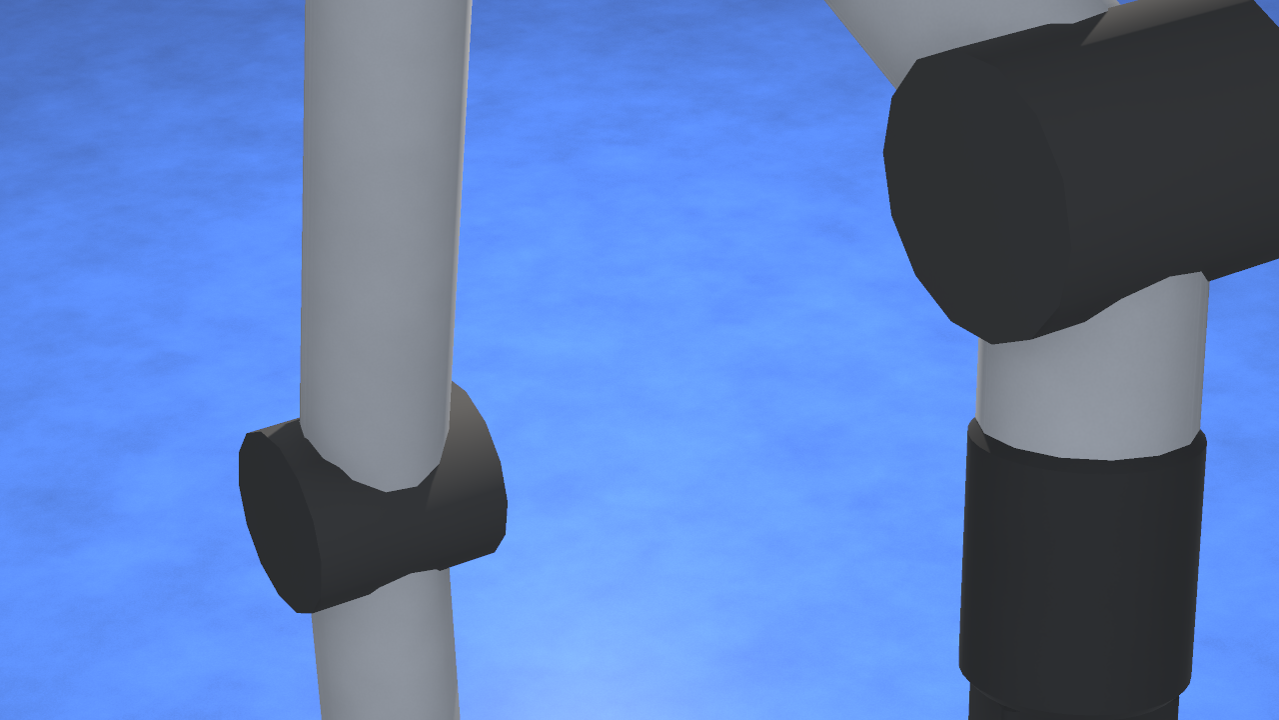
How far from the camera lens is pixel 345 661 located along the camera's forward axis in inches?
44.32

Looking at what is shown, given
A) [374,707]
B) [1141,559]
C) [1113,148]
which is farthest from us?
[374,707]

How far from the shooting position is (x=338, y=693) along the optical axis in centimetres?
113.6

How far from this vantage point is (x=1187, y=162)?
0.682 m

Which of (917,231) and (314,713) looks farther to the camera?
(314,713)

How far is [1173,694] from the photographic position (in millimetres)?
737

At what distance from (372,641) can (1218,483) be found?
545mm

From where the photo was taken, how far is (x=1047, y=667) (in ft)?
2.384

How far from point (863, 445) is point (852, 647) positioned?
202mm

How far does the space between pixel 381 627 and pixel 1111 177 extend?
20.24 inches

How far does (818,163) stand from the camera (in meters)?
1.876

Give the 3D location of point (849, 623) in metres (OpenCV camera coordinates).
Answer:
(0.102, 0.127, 1.366)

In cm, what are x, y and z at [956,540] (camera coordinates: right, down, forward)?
(16.1, 9.1, 143.3)

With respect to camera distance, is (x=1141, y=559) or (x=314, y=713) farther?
(x=314, y=713)

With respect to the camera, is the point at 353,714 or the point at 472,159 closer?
the point at 353,714

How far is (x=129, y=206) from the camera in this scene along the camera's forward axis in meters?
1.848

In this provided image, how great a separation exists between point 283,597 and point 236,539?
0.343m

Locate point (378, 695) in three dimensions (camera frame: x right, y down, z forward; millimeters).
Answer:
(-104, 134, 1129)

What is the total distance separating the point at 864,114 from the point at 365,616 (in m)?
0.919

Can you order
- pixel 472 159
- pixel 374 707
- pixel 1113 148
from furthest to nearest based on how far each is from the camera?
pixel 472 159
pixel 374 707
pixel 1113 148

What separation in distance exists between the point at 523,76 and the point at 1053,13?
4.441 ft

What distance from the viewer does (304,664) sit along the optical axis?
1.349 meters

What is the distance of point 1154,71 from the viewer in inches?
26.97
